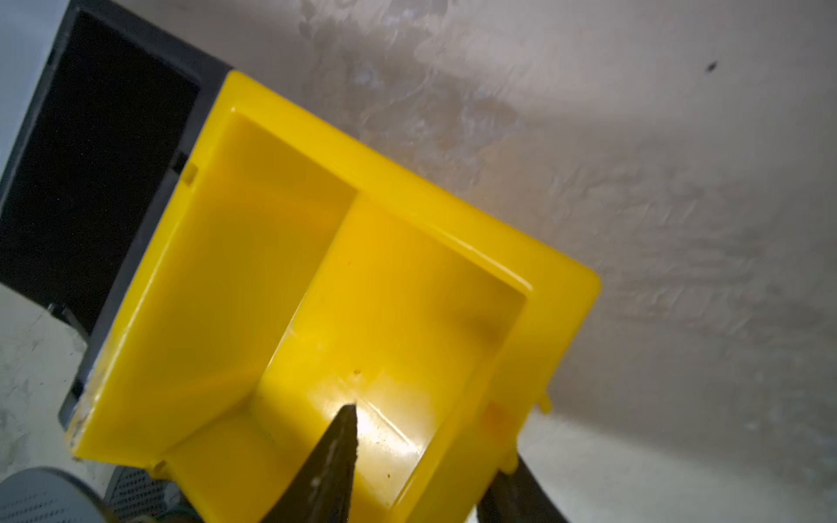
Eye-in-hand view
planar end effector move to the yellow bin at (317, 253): 5.0 cm left, then 1.9 cm up
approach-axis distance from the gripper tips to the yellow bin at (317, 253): 8.1 cm
